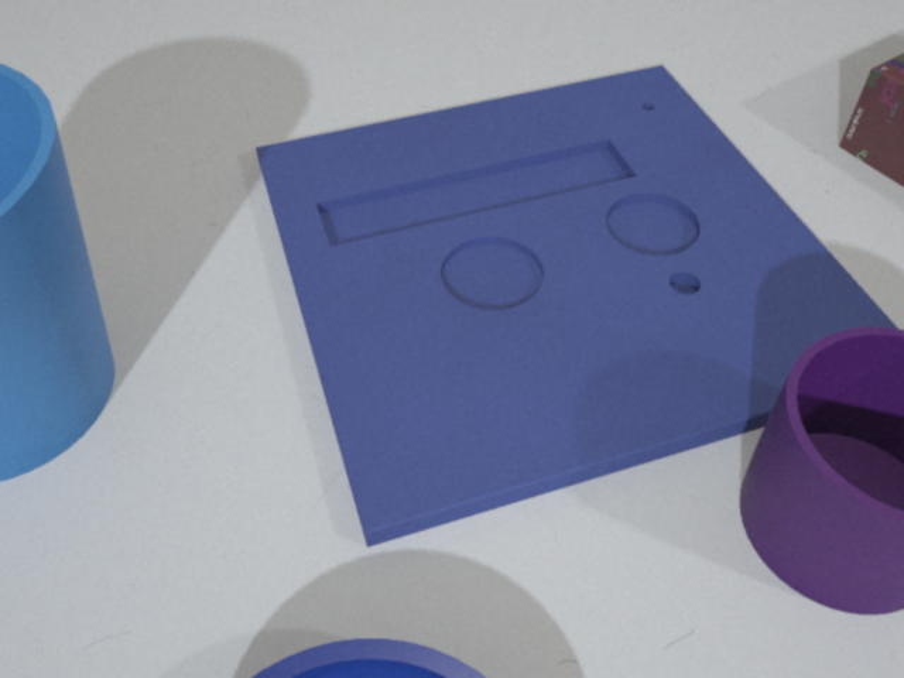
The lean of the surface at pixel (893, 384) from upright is 1 deg.
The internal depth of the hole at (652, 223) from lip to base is 4 millimetres.
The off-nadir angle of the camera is 40 deg.
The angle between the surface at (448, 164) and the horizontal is 0 deg.
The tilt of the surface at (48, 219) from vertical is 9 deg.
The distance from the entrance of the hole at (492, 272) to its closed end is 3 millimetres.
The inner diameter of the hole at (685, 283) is 10 millimetres.
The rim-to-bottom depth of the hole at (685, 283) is 5 millimetres.
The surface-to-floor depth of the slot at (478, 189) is 5 millimetres.
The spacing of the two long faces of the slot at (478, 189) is 23 millimetres.
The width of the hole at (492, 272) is 33 millimetres.
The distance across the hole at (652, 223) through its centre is 32 millimetres.
